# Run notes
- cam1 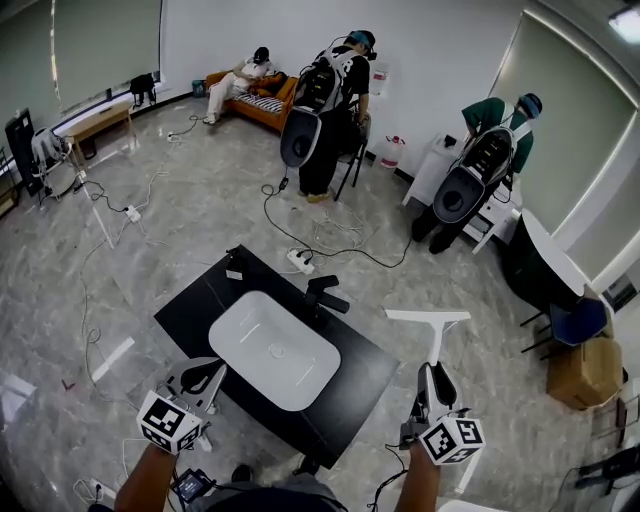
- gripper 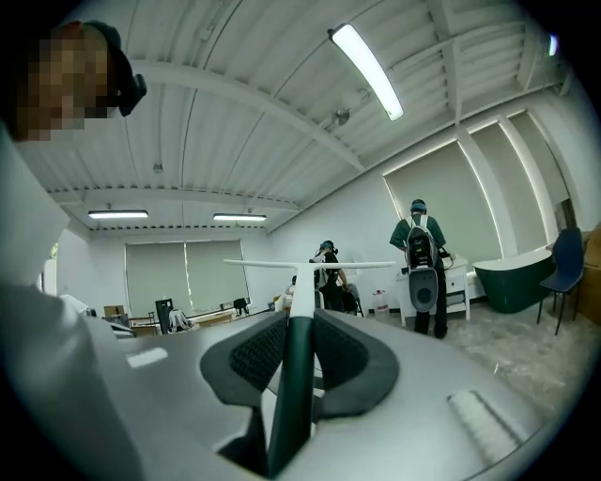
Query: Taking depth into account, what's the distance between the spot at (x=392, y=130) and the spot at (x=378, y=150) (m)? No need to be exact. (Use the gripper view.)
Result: 0.5
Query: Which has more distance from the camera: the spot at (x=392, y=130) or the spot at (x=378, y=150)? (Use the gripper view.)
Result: spot at (x=378, y=150)
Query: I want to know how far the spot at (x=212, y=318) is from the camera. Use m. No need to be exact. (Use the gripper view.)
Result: 3.1
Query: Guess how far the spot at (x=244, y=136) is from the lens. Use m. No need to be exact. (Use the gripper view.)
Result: 1.6
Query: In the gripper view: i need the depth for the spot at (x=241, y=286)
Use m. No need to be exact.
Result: 4.5
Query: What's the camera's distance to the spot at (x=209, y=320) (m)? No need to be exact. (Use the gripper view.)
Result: 2.9
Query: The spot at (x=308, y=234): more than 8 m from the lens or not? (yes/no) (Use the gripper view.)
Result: No.
